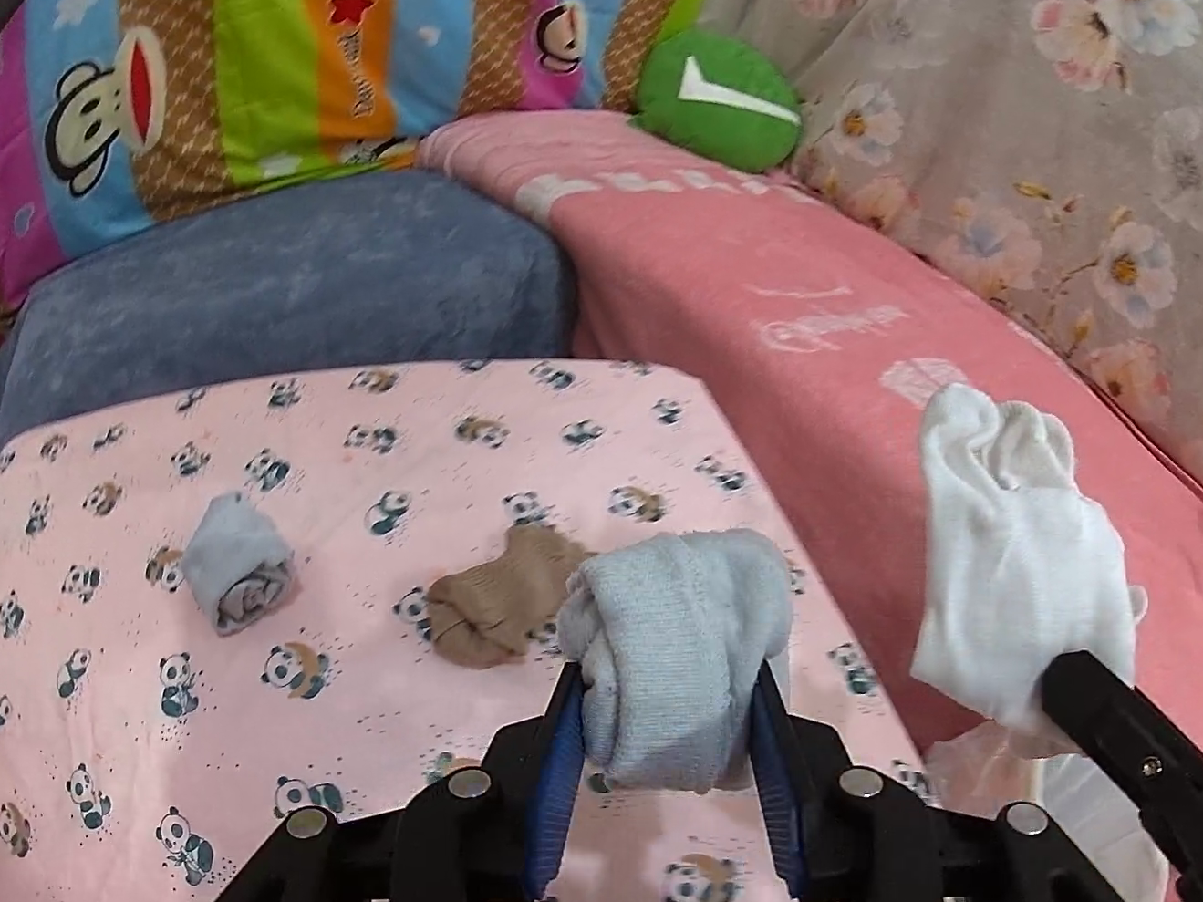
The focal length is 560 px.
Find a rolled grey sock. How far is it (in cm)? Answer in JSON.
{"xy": [683, 629], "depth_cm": 10.5}
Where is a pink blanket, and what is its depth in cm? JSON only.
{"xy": [839, 347], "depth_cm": 50.0}
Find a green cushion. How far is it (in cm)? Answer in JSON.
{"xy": [715, 101], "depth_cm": 85.4}
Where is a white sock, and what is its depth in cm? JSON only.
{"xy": [1011, 558], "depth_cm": 11.2}
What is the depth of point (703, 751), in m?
0.102
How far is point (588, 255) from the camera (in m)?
0.583
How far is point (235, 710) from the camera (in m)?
0.199
